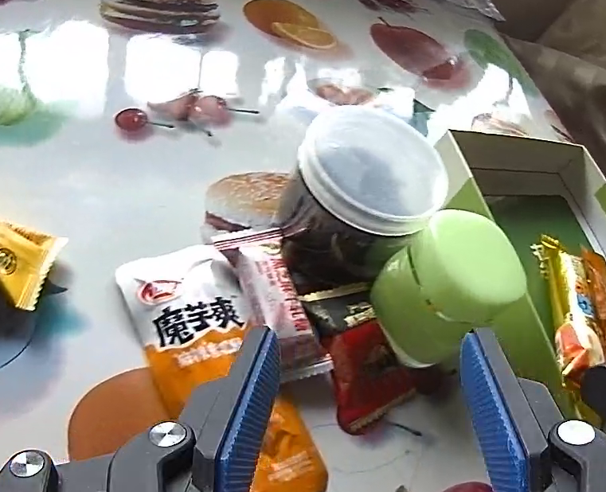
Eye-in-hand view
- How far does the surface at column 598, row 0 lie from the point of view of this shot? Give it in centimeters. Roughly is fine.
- 60 centimeters.
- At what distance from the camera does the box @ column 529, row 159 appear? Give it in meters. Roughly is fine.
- 0.33 meters.
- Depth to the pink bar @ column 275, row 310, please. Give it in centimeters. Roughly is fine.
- 20 centimeters.
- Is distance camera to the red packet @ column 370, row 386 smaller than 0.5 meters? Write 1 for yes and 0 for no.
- 1
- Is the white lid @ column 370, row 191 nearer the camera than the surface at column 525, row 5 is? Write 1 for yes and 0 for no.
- 1
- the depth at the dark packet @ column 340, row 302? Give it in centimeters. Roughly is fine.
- 22 centimeters.
